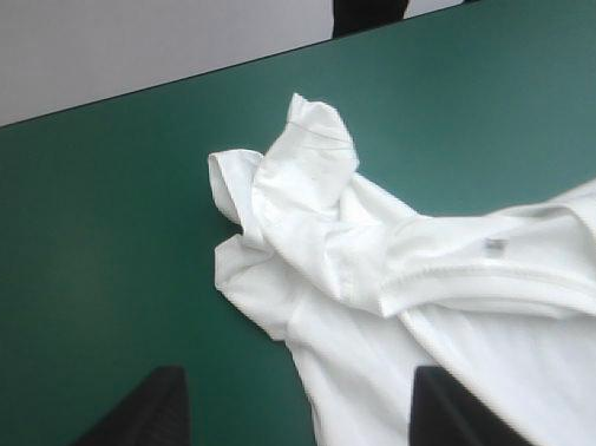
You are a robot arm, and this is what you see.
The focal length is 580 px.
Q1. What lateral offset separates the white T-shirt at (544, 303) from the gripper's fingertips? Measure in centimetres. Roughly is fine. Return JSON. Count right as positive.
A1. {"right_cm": 16}

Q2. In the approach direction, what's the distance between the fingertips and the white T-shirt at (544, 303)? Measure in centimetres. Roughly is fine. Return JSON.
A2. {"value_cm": 25}

